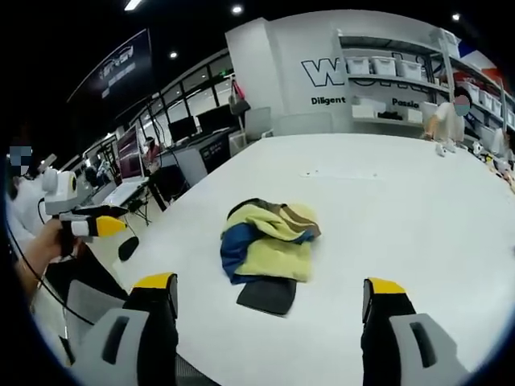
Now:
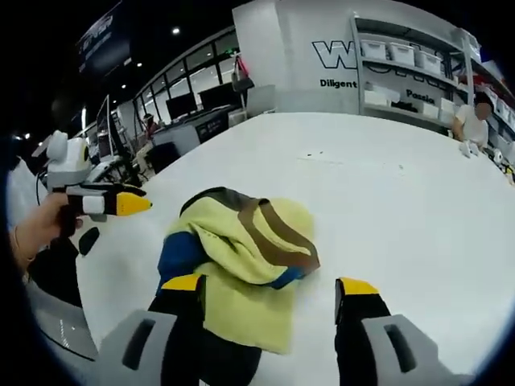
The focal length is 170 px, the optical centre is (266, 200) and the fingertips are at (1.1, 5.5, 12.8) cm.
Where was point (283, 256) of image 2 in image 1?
[301, 227]
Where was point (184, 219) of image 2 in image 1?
[239, 216]
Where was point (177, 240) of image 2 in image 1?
[238, 229]
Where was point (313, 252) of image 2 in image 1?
[316, 225]
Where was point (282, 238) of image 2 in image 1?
[298, 221]
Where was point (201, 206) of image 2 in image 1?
[249, 208]
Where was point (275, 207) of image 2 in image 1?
[291, 208]
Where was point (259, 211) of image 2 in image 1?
[282, 210]
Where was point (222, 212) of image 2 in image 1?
[263, 211]
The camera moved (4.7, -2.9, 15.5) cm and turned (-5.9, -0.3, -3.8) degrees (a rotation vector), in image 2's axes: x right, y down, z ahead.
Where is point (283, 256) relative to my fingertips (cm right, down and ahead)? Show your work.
Same point in image 1: (301, 227)
Lens distortion: small
Without the rotation = (301, 227) rotated by (5.9, 0.3, 3.8) degrees = (300, 212)
Shift in y = 212 - 256 = -44 px
Pixels from centre = 212 - 200 = 12 px
Depth = (focal length · move down - pixels from centre · move ahead) / shift = (170 · (-2.9) - 12 · 15.5) / (-44) = (-493 - 186) / (-44) = -679 / (-44) = 15.4 cm
Right of the camera ≈ 1.6 cm
Down from the camera ≈ 5.3 cm
Offset = (right, down, depth) - fingertips = (1.6, 5.3, 15.4) - (1.1, 5.5, 12.8) = (0.5, -0.2, 2.6) cm
Would the fingertips close on that exact spot? no
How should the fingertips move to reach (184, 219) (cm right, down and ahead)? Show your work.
Same point in image 1: (239, 216)
Lens distortion: too large to triangulate
Estimated depth ≈ 19.8 cm
Right of the camera ≈ -10.4 cm
Down from the camera ≈ 2.3 cm
Offset = (right, down, depth) - fingertips = (-10.4, 2.3, 19.8) - (1.1, 5.5, 12.8) = (-11.5, -3.2, 7.0) cm
Would the fingertips close on that exact spot? no
